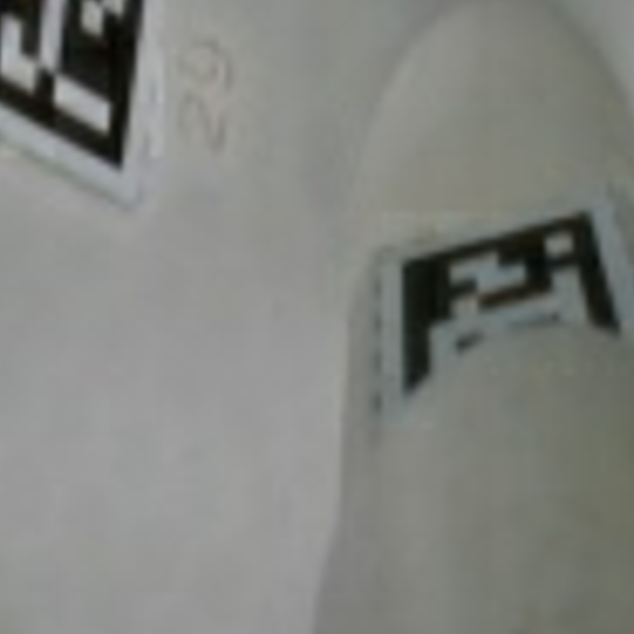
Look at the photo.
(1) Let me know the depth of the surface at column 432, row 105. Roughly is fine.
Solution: 141 mm
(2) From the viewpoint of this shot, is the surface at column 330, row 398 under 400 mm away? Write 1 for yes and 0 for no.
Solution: 1
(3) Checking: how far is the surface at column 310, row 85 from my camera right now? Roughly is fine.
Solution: 153 mm
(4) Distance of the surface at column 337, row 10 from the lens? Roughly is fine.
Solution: 150 mm
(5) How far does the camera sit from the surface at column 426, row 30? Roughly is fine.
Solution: 149 mm
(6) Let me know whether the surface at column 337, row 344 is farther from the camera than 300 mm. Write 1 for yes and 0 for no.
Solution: 0
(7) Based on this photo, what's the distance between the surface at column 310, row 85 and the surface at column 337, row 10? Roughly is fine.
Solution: 7 mm
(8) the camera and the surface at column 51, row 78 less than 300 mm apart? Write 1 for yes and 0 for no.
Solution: 1
